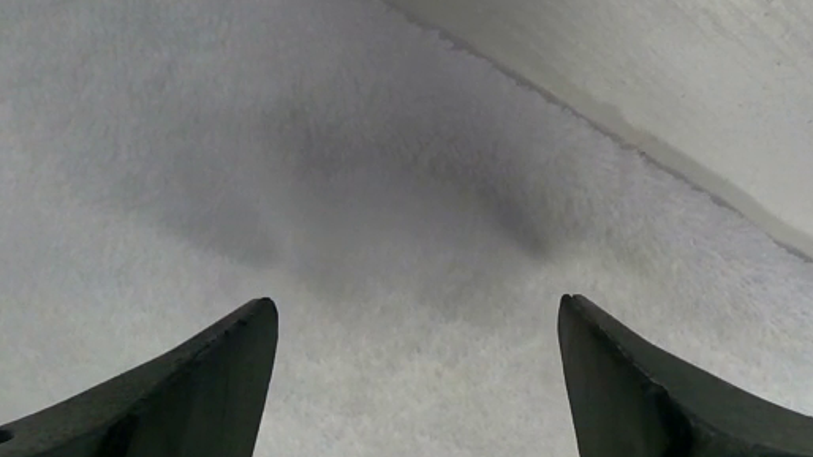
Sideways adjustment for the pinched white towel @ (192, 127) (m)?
Left: 0.052 meters.

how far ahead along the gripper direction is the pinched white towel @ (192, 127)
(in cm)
2.7 centimeters.

